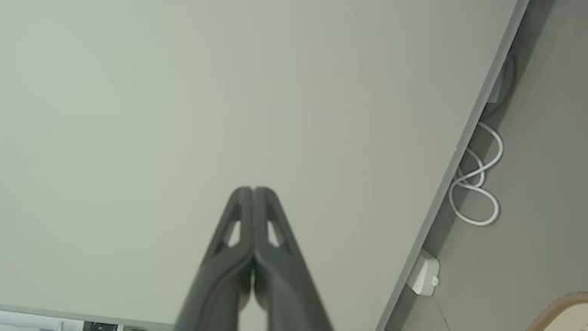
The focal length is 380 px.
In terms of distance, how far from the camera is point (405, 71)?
0.682 m

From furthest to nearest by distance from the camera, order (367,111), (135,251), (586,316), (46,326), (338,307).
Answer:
(46,326), (338,307), (135,251), (367,111), (586,316)

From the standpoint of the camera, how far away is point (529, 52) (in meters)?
0.722

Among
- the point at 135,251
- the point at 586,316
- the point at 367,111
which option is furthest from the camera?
the point at 135,251

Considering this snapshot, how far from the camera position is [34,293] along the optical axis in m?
0.818

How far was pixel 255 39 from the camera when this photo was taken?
0.626m

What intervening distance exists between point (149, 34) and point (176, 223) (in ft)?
1.249

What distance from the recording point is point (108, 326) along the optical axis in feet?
3.462

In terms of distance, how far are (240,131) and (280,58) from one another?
0.489ft

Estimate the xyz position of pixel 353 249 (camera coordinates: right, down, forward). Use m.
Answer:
(0.132, 0.192, 0.853)

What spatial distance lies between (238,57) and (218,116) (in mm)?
112

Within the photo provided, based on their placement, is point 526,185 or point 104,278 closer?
point 526,185

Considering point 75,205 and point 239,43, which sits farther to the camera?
point 75,205

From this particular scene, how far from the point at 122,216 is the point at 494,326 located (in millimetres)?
752

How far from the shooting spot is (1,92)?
0.605 m

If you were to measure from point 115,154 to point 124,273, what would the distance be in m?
0.305

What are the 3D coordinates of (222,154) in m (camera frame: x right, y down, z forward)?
(-0.140, -0.021, 0.712)

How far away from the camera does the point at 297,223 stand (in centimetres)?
79.6

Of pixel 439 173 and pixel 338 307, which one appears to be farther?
pixel 338 307

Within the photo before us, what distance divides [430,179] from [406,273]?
25.2 cm

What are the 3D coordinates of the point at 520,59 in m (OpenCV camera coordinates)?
(0.425, -0.199, 0.742)

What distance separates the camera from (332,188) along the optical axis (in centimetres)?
77.3

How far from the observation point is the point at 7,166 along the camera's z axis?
667mm
